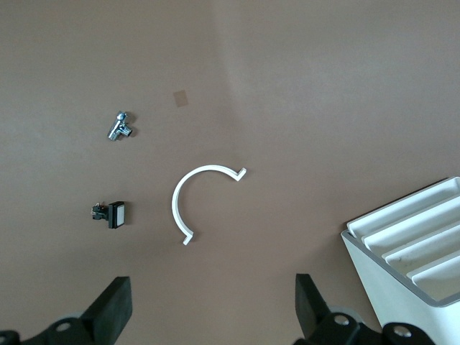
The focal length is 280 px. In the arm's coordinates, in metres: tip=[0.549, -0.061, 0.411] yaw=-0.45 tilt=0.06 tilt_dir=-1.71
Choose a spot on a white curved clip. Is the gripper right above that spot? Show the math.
White curved clip: at (214, 168)
Going straight down, the gripper lands at: (223, 176)
Offset right in the image ≈ -0.018 m
Offset up in the image ≈ 0.018 m
Image right, in the arm's axes = (cos(yaw), sin(yaw)) = (cos(-0.45), sin(-0.45)) = (0.900, -0.435)
Image up, in the arm's axes = (-sin(yaw), cos(yaw)) = (0.435, 0.900)
Move = offset right × image right + offset up × image up = -0.018 × (0.900, -0.435) + 0.018 × (0.435, 0.900) = (-0.008, 0.024) m
New position = tip + move = (0.549, -0.061) + (-0.008, 0.024) = (0.541, -0.037) m
Distance to move = √((-0.008)² + 0.024²) = 0.025 m
Lined up (within 0.02 m)? 0.025 ≥ 0.02, so no
